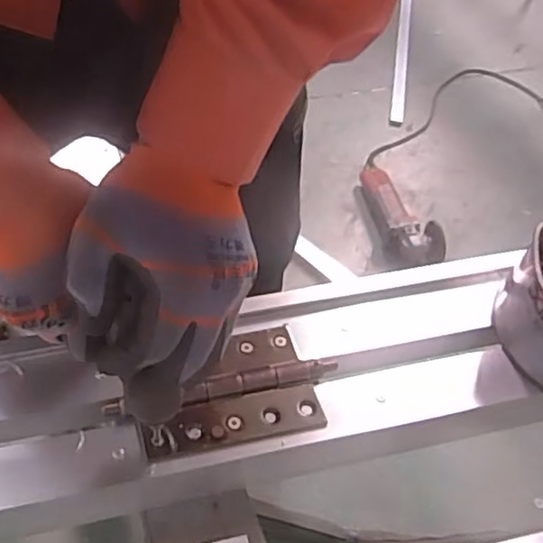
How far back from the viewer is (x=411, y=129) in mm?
1853

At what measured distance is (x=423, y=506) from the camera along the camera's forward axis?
3.652 feet

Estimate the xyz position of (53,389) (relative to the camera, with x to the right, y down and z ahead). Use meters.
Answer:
(-0.180, 0.097, 0.493)

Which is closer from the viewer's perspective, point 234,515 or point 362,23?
point 362,23

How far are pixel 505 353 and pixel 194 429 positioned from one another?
0.965ft

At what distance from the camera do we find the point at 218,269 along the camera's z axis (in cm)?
33.2

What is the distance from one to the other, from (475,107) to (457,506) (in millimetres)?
1280

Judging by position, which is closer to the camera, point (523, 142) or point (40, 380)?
point (40, 380)

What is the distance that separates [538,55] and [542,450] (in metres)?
1.409

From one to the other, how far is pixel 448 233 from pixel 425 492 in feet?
2.072

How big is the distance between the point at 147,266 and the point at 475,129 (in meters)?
1.793

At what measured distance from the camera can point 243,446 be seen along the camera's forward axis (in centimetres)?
49.2

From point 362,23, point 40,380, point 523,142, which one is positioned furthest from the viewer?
point 523,142

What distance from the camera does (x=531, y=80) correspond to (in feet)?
6.955

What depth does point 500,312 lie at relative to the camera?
23.89 inches

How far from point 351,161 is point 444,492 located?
87.4 centimetres

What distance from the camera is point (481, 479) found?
1.232 meters

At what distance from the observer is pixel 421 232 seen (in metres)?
1.474

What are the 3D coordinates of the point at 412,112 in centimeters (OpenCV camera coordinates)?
(37.8, -43.3, 190.2)

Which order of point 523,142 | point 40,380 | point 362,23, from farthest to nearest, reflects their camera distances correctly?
point 523,142 > point 40,380 > point 362,23

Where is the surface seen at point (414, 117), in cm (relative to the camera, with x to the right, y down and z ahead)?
(38.0, -41.5, 188.8)

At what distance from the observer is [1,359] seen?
0.495 meters
